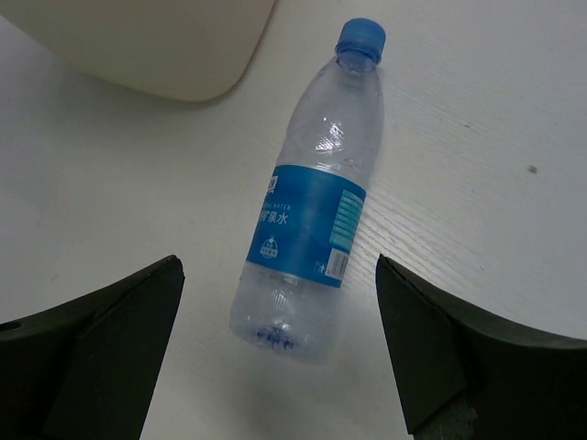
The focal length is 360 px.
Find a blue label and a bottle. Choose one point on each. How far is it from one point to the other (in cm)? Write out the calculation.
Blue label: pixel (313, 206), depth ~ 20.8 cm
Bottle: pixel (286, 304), depth ~ 20.8 cm
Offset in the image plane ~ 5.9 cm
Depth offset = 20.8 - 20.8 = 0.0 cm
Straight-line distance = sqrt(offset in the image plane**2 + depth offset**2) = sqrt(5.9**2 + 0.0**2) = 5.9 cm
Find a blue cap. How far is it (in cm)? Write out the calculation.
Position in the image: (361, 34)
Edge pixels: (340, 33), (384, 44)
Size in pixels = sqrt((384 - 340)**2 + (44 - 33)**2) = 45 px
Actual size ~ 3.1 cm
Distance from the camera = focal length * actual size / size in pixels = 360 * 3.1 / 45 = 24.8 cm
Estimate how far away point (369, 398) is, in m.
0.244
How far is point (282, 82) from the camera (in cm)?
28.8
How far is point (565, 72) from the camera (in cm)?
26.3
